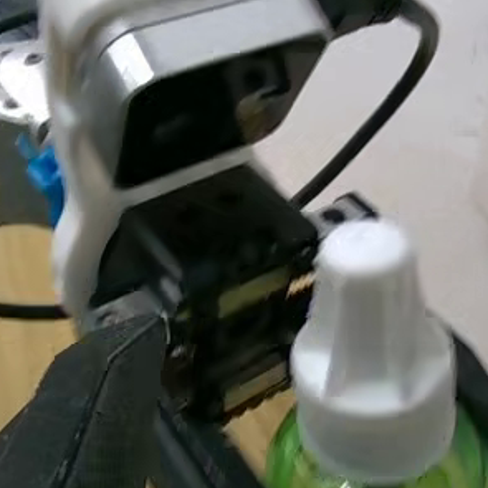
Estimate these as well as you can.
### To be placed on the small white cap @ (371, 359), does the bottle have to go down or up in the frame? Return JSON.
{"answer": "up"}

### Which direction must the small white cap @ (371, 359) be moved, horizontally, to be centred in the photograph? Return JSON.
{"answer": "left"}

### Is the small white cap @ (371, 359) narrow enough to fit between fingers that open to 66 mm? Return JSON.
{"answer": true}

